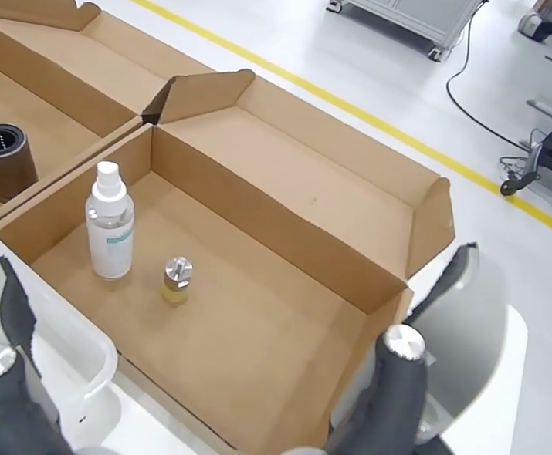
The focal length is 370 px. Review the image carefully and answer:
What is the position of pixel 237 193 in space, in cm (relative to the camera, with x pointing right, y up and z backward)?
(-4.5, 3.9, -40.5)

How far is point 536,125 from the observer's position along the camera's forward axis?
2.276m

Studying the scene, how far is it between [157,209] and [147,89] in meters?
0.201

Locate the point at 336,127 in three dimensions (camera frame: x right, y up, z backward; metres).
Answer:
(0.086, 0.148, -0.560)

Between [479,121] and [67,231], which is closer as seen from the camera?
[67,231]

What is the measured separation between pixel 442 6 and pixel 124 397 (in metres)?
2.615

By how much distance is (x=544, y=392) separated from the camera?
3.763 feet

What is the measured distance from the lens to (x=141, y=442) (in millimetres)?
274

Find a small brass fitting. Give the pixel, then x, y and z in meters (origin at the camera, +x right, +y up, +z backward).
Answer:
(177,282), at (-0.090, -0.049, -0.325)

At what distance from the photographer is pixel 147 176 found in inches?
17.17

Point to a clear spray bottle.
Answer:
(108, 221)

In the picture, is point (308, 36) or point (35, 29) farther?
point (308, 36)

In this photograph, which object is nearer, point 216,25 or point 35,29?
point 35,29

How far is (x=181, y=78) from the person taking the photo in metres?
0.405

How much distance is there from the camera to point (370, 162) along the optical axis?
0.551 m

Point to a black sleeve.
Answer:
(2, 160)

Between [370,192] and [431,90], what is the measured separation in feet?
6.380

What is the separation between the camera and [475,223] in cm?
153.3

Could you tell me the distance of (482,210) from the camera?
1.593 metres

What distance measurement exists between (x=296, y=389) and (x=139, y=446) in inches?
5.70
